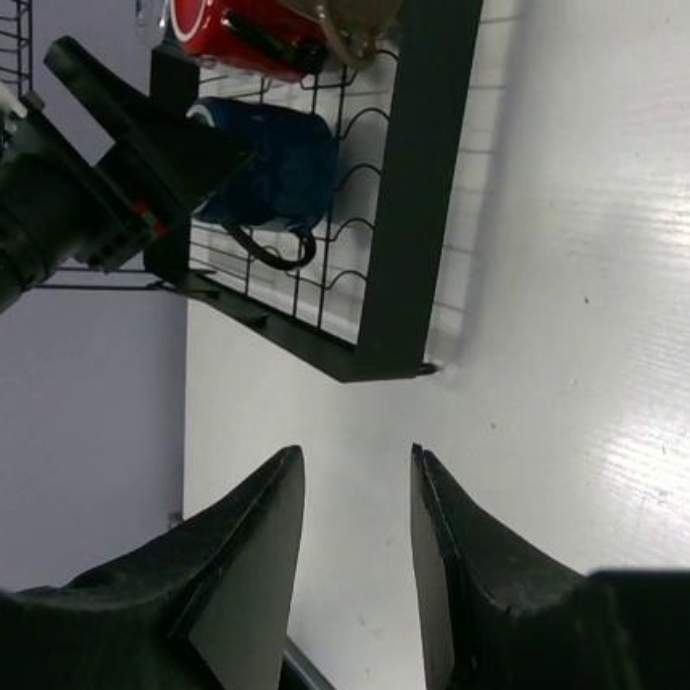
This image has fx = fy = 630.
Reading the photo as a north-up map, which of the dark blue mug near (x=284, y=192) or the red mug near (x=258, y=36) would you reach first when walking in from its southern edge?
=> the dark blue mug
If this photo were mirrored horizontally, on which side of the red mug near (x=258, y=36) would the gripper appear, right or left?
=> left
